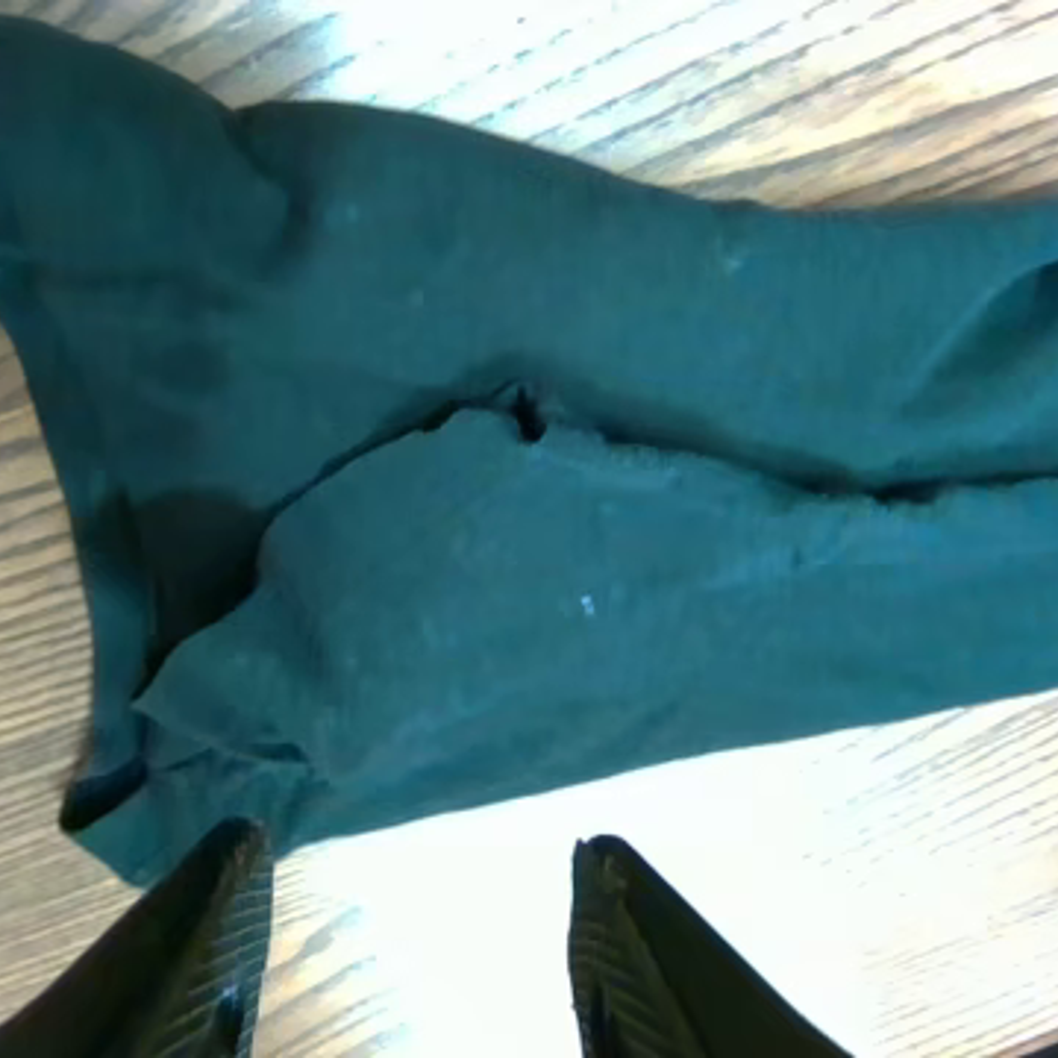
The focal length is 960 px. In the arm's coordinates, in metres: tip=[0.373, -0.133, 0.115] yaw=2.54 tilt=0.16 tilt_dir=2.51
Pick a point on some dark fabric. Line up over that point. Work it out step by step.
Dark fabric: pixel (595, 474)
Going straight down, the gripper lands at: (334, 437)
Error right in the image ≈ 0.056 m
Error up in the image ≈ -0.009 m
Image right, in the arm's axes = (cos(yaw), sin(yaw)) = (cos(2.54), sin(2.54)) = (-0.824, 0.566)
Image up, in the arm's axes = (-sin(yaw), cos(yaw)) = (-0.566, -0.824)
Move = error right · image right + error up · image up = 0.056 · (-0.824, 0.566) + (-0.009) · (-0.566, -0.824) = (-0.041, 0.039) m
Goal = tip + move = (0.373, -0.133) + (-0.041, 0.039) = (0.332, -0.094) m
Distance to move = √((-0.041)² + 0.039²) = 0.057 m
Lined up to begin with (within 0.02 m)? 0.057 ≥ 0.02, so no
